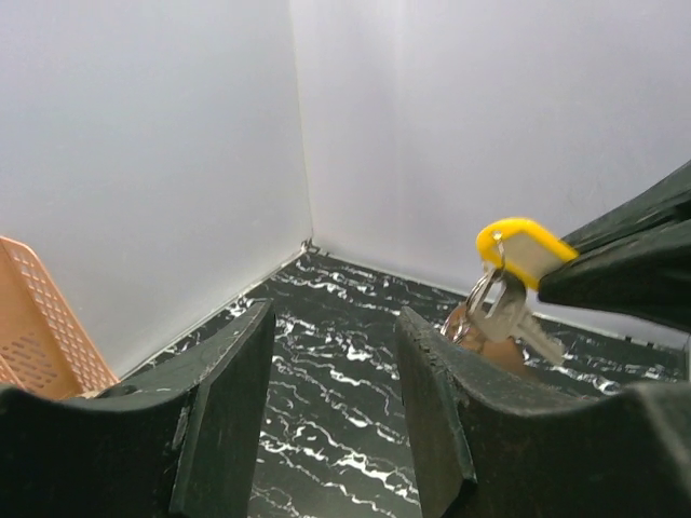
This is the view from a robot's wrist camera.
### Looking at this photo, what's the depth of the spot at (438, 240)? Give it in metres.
Its depth is about 0.819 m.

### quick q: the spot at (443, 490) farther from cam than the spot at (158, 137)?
no

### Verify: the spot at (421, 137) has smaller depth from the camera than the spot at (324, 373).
no

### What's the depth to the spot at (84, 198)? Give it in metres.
Maybe 0.598 m.

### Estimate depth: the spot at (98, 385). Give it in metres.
Close to 0.573 m.

